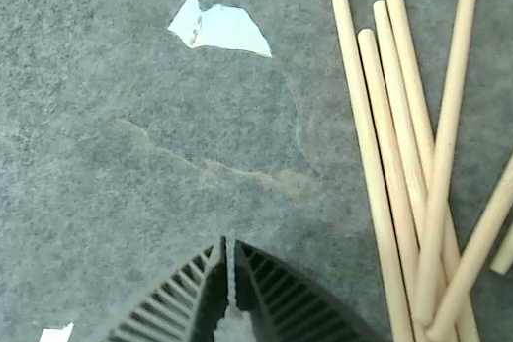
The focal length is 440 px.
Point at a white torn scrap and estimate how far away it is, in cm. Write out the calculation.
Position in the image: (222, 28)
Opposite edges: (217, 48), (231, 6)
Span in pixels = √((231 − 217)² + (48 − 6)²) = 44 px
Actual span ≈ 1.8 cm
Distance = focal length × actual span ÷ span in pixels = 440 × 1.8 ÷ 44 = 18.0 cm
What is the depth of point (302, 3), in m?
0.171
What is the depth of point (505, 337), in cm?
13.2
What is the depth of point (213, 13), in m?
0.179
